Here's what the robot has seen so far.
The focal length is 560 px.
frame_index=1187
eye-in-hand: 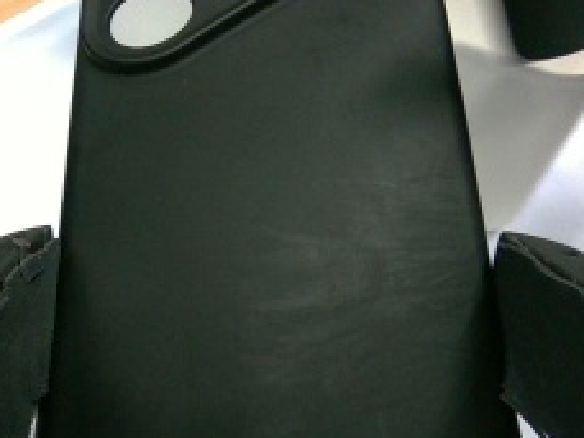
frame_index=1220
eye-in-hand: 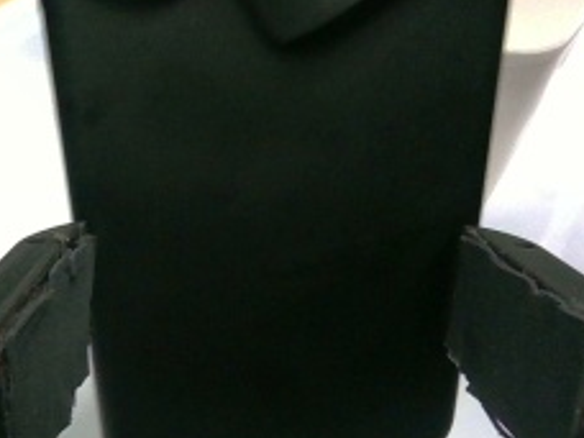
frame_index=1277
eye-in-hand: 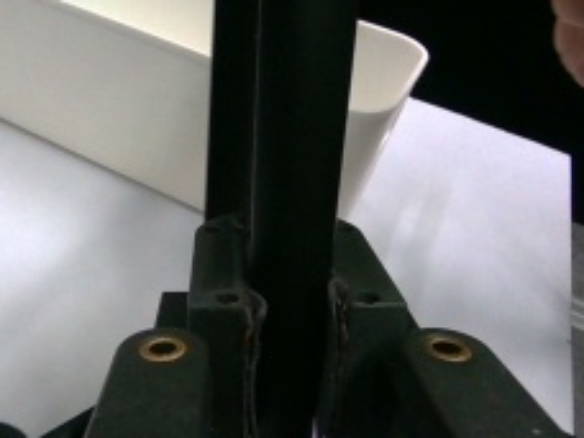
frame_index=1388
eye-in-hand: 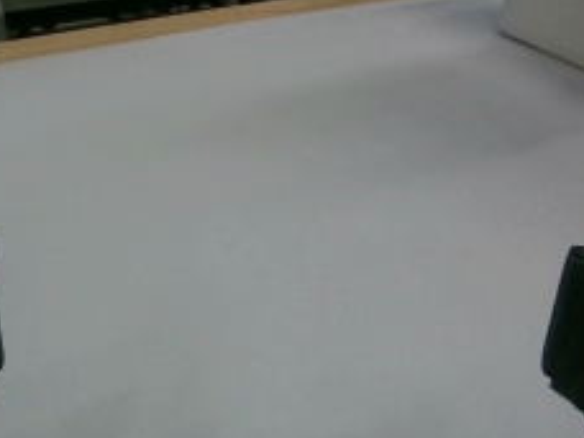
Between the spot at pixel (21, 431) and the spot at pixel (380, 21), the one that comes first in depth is the spot at pixel (21, 431).
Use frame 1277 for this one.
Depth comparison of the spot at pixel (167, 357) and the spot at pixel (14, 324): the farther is the spot at pixel (14, 324).
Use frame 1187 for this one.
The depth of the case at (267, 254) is 9.8 centimetres.
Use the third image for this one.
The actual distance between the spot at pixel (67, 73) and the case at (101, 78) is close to 2.2 centimetres.
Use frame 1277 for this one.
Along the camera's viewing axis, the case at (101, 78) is 27.5 centimetres out.
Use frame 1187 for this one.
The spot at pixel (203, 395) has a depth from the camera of 8.8 centimetres.
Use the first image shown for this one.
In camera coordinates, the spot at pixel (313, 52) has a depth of 11.9 centimetres.
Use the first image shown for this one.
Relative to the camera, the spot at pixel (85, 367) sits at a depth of 9.0 centimetres.
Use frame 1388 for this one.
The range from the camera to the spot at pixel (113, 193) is 26.9 centimetres.
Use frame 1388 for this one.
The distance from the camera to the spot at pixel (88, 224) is 24.8 centimetres.
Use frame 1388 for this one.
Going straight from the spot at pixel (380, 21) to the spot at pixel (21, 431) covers 44.7 centimetres.
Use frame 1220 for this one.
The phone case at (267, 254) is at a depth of 10.0 centimetres.
